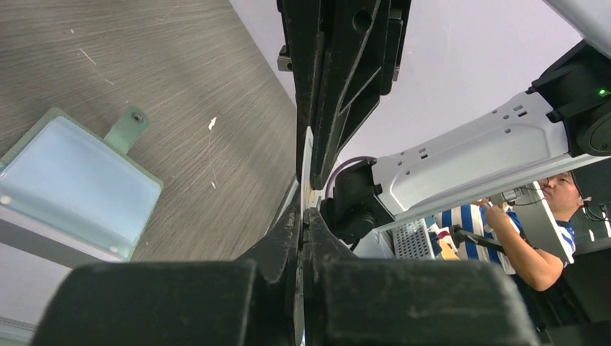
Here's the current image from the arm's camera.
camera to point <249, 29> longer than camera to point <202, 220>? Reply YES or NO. YES.
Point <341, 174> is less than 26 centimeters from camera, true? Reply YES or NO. NO.
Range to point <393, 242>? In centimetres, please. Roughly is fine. 85 centimeters.
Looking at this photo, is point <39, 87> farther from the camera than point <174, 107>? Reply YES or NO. NO.
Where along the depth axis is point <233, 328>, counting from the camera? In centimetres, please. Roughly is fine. 3 centimeters.
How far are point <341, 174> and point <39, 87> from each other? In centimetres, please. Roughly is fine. 33 centimeters.
